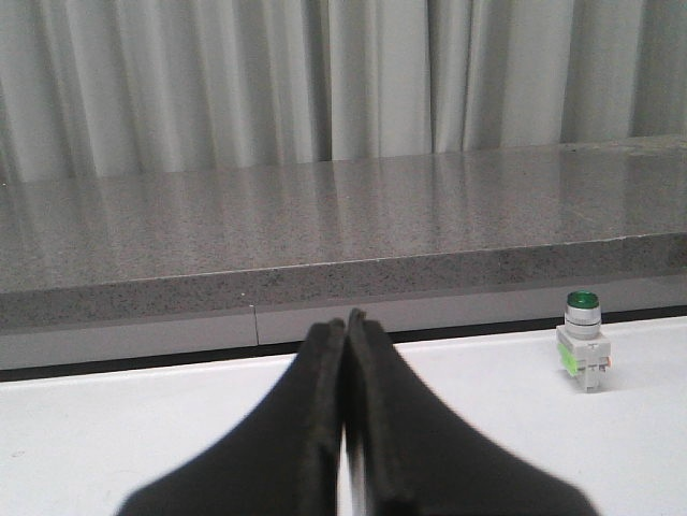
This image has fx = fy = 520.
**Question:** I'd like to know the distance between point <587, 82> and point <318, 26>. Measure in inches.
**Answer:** 24.4 inches.

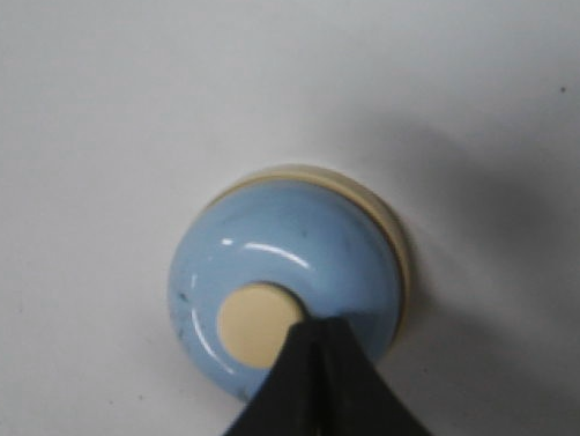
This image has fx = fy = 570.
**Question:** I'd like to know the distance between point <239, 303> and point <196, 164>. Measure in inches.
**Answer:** 2.2 inches.

